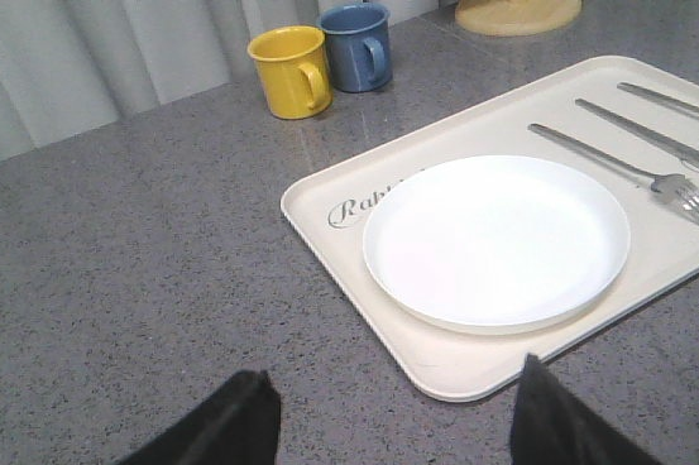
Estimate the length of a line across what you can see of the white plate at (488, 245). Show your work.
True size ≈ 18.1 cm
Edges: (363, 245), (628, 245)
Size in pixels = 628 - 363 = 265 px
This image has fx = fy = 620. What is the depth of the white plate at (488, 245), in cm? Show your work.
Distance = focal length × true size / size in pixels = 620 × 18.1 / 265 = 42.3 cm
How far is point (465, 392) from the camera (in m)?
0.357
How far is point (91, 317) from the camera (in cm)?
44.9
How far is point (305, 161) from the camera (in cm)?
56.7
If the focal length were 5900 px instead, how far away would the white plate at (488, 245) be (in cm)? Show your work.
Distance = focal length × true size / size in pixels = 5900 × 18.1 / 265 = 403.0 cm
